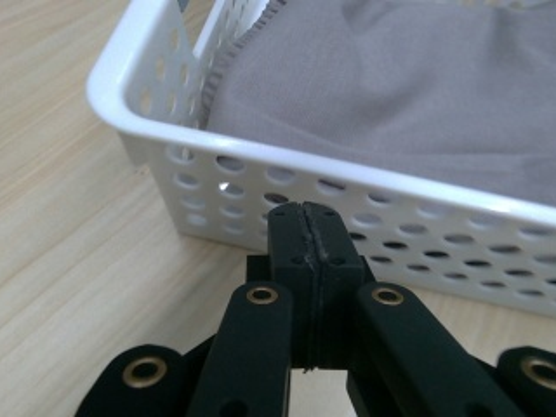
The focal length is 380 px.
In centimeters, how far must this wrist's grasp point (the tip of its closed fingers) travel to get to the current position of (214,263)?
6.6

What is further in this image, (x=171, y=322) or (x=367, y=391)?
(x=171, y=322)

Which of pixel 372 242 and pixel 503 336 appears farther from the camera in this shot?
pixel 503 336

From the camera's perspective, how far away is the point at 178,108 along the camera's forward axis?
15.3cm

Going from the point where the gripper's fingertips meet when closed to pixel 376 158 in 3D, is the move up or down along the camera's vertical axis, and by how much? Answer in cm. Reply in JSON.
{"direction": "up", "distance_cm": 3.1}

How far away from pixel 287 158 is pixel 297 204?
0.013 m

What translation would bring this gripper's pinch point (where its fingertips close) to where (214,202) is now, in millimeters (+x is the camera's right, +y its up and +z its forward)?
(-30, 10, 26)

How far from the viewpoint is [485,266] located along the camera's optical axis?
0.140m

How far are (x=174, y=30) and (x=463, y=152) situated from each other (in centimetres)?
14.7

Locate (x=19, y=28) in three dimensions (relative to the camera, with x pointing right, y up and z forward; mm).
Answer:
(-160, 112, 228)

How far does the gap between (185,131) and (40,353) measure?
11.0 cm

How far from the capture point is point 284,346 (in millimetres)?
58

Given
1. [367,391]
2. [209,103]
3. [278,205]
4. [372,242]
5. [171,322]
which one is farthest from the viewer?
[209,103]

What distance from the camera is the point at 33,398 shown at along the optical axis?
13.6 cm

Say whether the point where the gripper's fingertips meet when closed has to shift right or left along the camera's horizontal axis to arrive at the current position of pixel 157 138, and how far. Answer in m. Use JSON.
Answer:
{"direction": "left", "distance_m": 0.040}

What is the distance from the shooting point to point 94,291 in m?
0.156

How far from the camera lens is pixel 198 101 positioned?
0.577 feet

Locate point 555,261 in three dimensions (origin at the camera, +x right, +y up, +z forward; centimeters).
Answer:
(9.1, -1.8, 12.6)

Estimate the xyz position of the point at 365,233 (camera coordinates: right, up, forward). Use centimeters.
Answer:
(2.9, -0.8, 12.7)

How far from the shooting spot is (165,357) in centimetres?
6.0

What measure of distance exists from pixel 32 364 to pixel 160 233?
0.230ft

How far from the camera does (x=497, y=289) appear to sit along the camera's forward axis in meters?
0.155

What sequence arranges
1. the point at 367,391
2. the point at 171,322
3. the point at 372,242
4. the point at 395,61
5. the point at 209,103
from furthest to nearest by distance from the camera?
1. the point at 395,61
2. the point at 209,103
3. the point at 171,322
4. the point at 372,242
5. the point at 367,391

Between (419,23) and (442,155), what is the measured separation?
0.091 m

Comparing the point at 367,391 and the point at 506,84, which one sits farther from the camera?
the point at 506,84

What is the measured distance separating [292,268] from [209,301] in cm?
9.2

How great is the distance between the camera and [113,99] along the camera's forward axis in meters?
0.103
